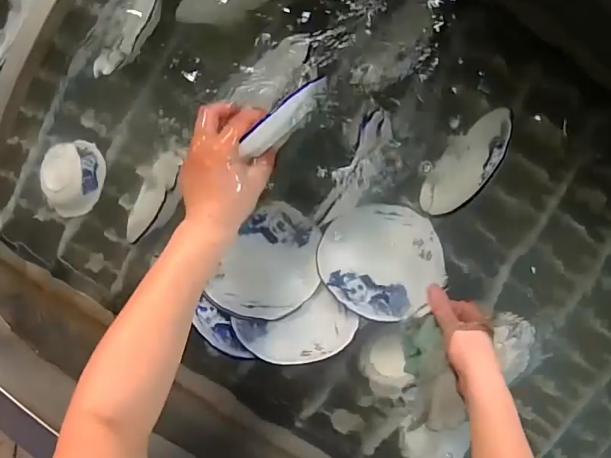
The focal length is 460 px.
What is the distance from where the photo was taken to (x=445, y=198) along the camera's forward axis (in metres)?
0.49

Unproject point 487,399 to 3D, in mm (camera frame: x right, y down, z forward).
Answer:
(175, 156, 391)

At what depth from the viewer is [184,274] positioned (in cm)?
37.5

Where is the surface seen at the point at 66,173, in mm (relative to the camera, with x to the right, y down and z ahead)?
(-294, -79, 516)

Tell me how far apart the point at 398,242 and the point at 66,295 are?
0.43m

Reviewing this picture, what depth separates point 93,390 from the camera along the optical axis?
1.032 feet

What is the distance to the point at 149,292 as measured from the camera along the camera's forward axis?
0.37m

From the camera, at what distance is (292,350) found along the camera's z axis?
49.9 cm

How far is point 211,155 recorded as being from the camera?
39.5 cm

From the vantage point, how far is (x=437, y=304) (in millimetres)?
452

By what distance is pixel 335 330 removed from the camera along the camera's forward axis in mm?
509

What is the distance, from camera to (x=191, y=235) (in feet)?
1.29

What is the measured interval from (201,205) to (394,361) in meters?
0.28

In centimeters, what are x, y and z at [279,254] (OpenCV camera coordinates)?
(-2.9, 2.8, 52.0)
